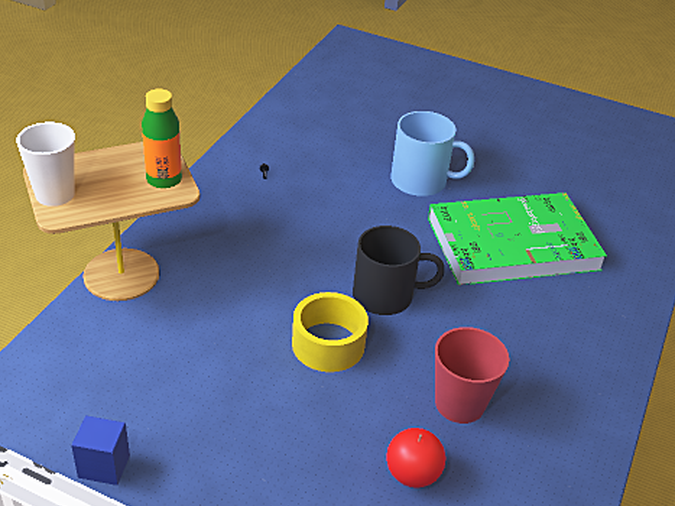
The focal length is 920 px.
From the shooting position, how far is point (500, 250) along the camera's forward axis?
130.2 centimetres

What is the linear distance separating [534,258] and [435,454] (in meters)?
0.400

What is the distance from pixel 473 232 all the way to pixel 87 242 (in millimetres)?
1507

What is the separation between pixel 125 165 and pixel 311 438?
417mm

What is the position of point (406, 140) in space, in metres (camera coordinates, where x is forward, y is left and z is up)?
(1.381, -0.103, 0.167)

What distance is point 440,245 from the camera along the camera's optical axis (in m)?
1.345

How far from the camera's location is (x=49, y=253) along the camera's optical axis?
2.501m

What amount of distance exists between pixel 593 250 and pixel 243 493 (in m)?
0.618

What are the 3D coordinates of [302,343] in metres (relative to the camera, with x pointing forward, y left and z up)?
(1.134, 0.043, -0.111)

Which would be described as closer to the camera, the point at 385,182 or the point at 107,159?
the point at 107,159

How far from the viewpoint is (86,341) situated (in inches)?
45.53

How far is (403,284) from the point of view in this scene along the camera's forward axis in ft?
3.938

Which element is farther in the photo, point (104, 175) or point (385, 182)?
point (385, 182)

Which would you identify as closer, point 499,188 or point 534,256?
point 534,256

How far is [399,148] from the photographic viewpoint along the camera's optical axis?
1.402 meters

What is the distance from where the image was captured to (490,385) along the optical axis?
3.432 ft

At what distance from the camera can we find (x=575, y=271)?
1319 millimetres
